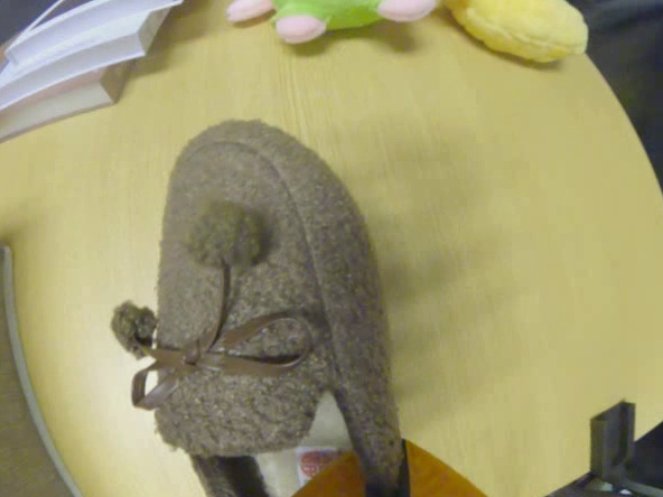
Input: Report the point-to-point distance between the spot at pixel (272, 85) and the yellow wooden table at (521, 262).
Output: The real-world distance between the spot at pixel (272, 85) and the yellow wooden table at (521, 262) is approximately 271 mm.
Input: Give the depth of the spot at pixel (272, 85) relative to the camera.
Output: From the viewpoint of this photo, the spot at pixel (272, 85) is 288 mm away.
Input: Are the camera and the yellow wooden table at (521, 262) less than 110 mm apart?
Output: No
Input: How distant is the spot at pixel (115, 263) from the spot at pixel (491, 184)?
Output: Straight-line distance, the spot at pixel (491, 184) to the spot at pixel (115, 263): 300 mm.
Input: Which of the spot at pixel (507, 409) or the spot at pixel (491, 184) is the shorter distance from the camera?
Output: Comparing the spot at pixel (507, 409) with the spot at pixel (491, 184), the nearer to the camera is the spot at pixel (507, 409).
Input: which is deeper the spot at pixel (115, 263) or the spot at pixel (474, 55)
Output: When the spot at pixel (115, 263) and the spot at pixel (474, 55) are compared by camera distance, the farther is the spot at pixel (474, 55).
Input: How far into the scene is the spot at pixel (449, 39), counting from the camera?
Output: Looking through the camera, the spot at pixel (449, 39) is about 335 mm away.
Input: At what distance from the camera does the spot at pixel (531, 442) appear?
Output: Judging by eye, the spot at pixel (531, 442) is 228 mm from the camera.
